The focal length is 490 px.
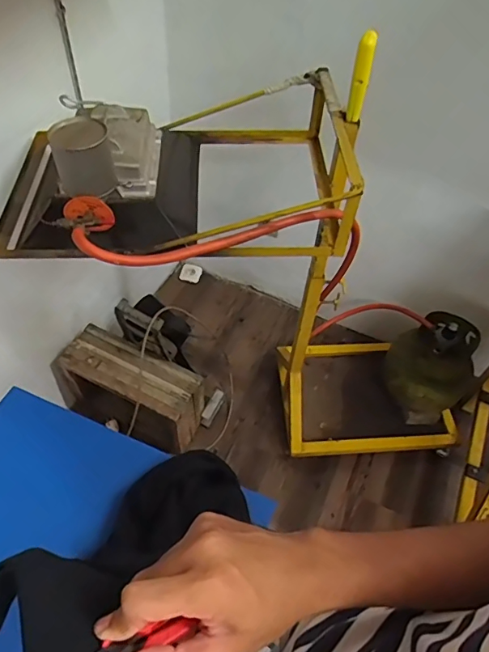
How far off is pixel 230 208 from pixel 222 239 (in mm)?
939

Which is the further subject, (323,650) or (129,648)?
(323,650)

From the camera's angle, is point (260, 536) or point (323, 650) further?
point (323, 650)

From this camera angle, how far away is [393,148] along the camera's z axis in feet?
4.49

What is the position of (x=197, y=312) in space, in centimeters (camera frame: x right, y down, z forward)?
(-19.1, -5.5, 199.5)

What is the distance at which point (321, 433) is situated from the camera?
5.217ft

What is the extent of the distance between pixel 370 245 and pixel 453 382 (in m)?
0.62

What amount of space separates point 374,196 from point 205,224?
593 mm

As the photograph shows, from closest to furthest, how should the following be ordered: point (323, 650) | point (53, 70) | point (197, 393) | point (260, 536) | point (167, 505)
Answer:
point (260, 536) < point (323, 650) < point (167, 505) < point (53, 70) < point (197, 393)

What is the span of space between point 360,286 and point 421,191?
2.083ft

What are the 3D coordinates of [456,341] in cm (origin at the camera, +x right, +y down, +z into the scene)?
(61.8, 4.6, 142.0)

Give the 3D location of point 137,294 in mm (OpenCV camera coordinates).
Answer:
(-421, -125, 1907)

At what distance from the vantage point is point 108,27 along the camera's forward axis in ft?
3.79

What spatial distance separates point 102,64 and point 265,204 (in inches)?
25.95

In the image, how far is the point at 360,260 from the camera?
189.5cm

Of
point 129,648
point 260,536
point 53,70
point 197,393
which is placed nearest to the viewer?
point 129,648

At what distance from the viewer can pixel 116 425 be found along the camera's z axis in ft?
5.21

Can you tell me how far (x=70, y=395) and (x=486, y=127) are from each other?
1342mm

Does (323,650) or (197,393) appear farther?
(197,393)

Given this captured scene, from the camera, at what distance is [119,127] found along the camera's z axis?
853mm

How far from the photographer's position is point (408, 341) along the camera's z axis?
152.0cm

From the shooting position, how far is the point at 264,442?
1.63 meters

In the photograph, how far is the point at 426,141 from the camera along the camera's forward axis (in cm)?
122.2
